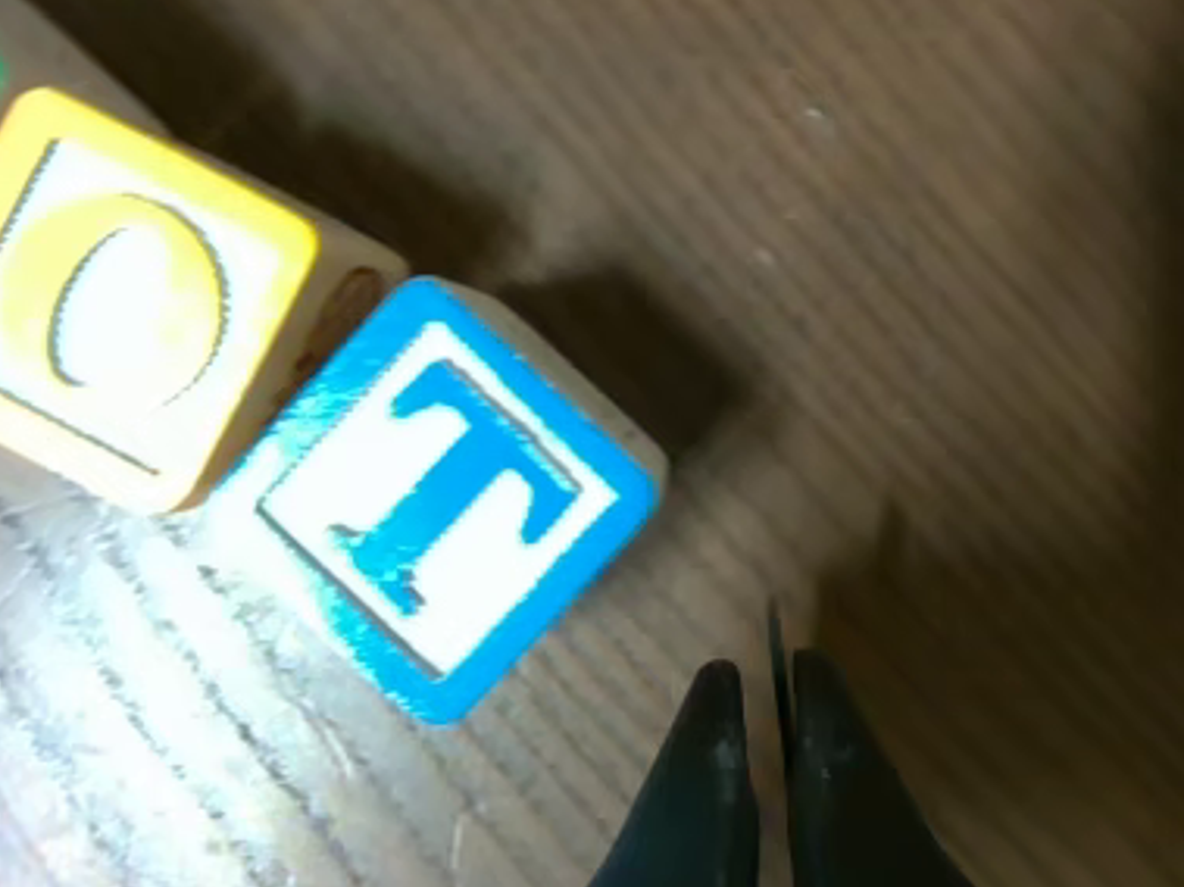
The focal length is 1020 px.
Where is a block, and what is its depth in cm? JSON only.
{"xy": [132, 304], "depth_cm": 8.8}
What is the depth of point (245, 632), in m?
0.118
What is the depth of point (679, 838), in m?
0.062
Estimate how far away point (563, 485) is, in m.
0.089
